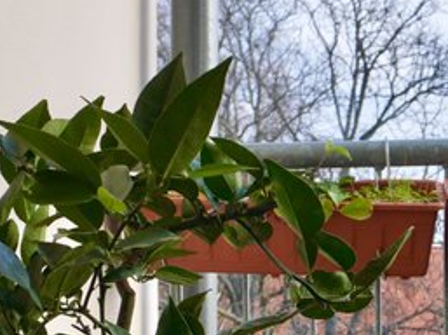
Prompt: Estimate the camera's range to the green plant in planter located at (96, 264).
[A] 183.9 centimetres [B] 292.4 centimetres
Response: A

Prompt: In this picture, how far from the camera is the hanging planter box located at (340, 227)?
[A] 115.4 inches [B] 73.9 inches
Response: A

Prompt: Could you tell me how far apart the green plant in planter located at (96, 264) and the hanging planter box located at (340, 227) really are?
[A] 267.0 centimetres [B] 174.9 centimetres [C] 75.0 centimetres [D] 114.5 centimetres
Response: D

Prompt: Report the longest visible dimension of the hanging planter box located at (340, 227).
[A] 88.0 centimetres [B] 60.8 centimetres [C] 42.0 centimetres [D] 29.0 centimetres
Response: C

